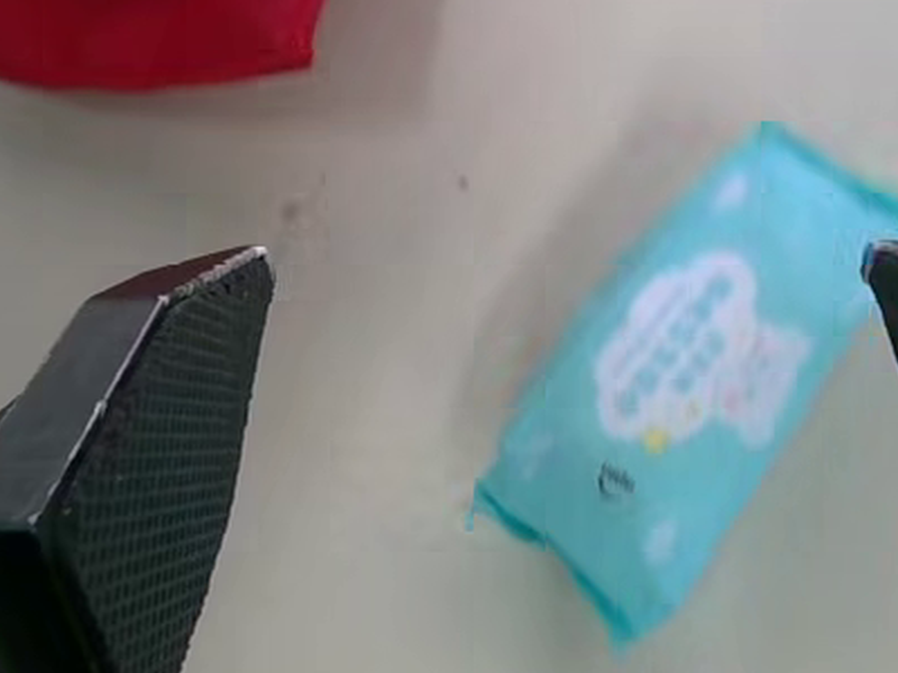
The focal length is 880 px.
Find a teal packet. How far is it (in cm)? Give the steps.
Position in the image: (690, 366)
Endpoints: (588, 300), (790, 435)
Size in pixels = sqrt((790 - 588)^2 + (435 - 300)^2) = 243 px
Actual size: about 4.8 cm
Depth = focal length * actual size / size in pixels = 880 * 4.8 / 243 = 17.4 cm
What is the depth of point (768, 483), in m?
0.173
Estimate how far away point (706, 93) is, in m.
0.206
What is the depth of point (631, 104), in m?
0.206
